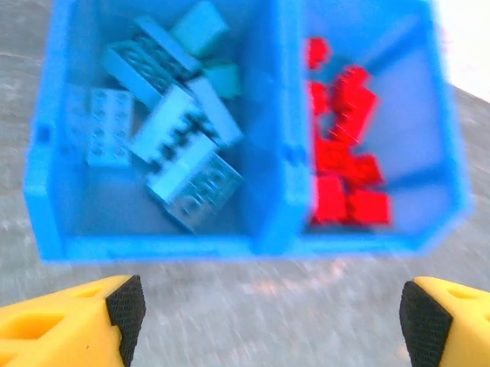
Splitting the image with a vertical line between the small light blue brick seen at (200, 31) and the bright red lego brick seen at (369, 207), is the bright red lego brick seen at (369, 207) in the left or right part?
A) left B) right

B

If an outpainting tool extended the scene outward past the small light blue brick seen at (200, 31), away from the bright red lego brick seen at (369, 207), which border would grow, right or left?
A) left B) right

A

